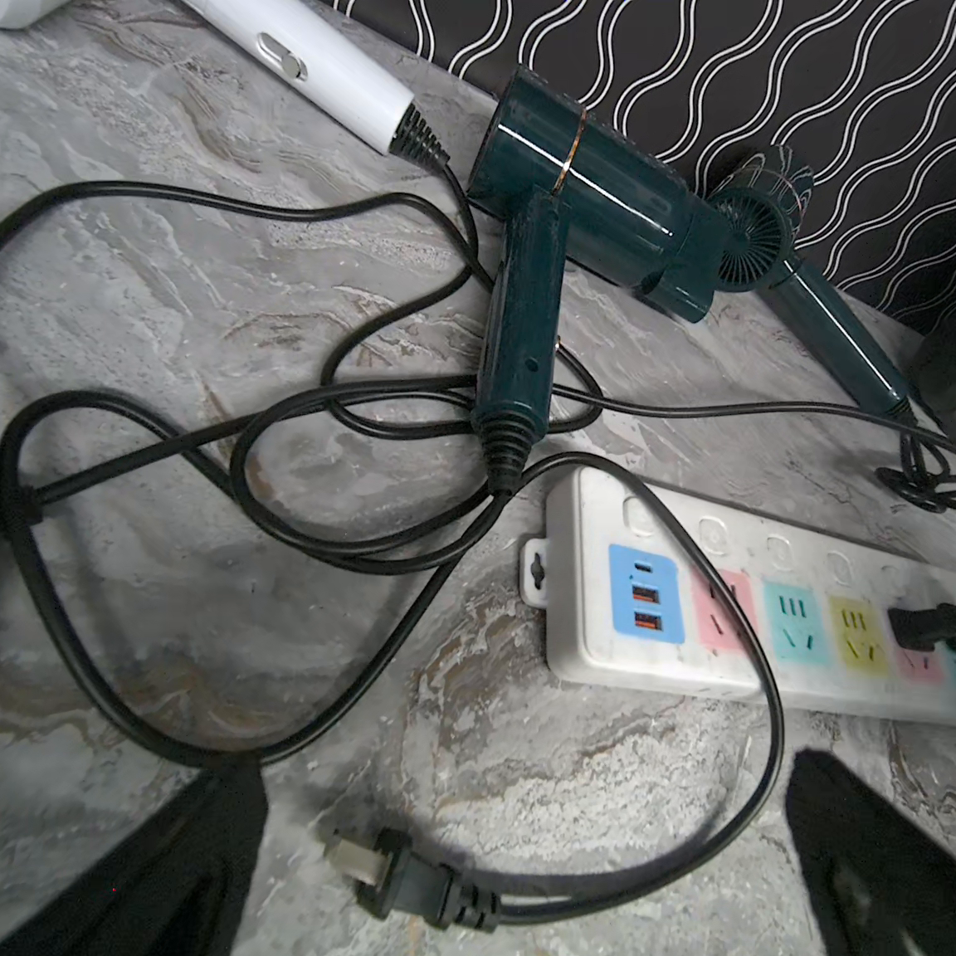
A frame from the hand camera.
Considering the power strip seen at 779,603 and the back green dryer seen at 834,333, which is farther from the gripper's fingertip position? The back green dryer
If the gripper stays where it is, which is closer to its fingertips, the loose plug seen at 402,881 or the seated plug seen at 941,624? The loose plug
